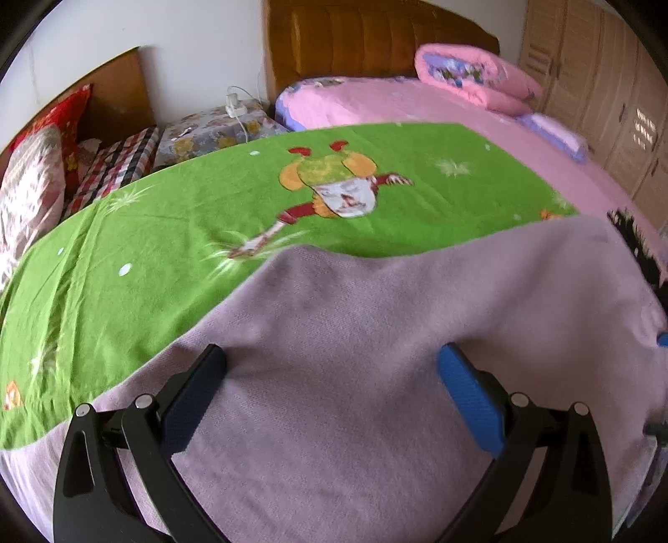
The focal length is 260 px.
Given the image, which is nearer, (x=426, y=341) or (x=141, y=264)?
(x=426, y=341)

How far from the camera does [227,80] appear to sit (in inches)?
36.88

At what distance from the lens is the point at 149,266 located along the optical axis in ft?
0.502

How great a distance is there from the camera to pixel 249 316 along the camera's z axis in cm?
11.4

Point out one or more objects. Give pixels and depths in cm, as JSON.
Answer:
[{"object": "green sheet", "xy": [167, 217], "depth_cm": 18.4}]

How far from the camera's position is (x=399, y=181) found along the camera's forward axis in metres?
0.219

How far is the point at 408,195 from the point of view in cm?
20.5

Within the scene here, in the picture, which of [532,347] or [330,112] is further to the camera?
[330,112]

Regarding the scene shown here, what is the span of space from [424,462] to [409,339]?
0.058 meters

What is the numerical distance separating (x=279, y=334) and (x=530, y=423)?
4.14 inches

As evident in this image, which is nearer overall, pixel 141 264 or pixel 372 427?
pixel 372 427

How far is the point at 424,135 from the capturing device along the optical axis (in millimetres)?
298

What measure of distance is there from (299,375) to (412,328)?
0.057 m

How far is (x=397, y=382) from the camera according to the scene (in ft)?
0.340

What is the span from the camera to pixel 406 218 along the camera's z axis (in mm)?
185

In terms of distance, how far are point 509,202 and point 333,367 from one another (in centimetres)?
23.9

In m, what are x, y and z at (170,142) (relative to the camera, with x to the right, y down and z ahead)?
(-0.646, -0.522, 0.773)

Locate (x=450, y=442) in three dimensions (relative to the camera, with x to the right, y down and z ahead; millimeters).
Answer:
(51, 73, 86)
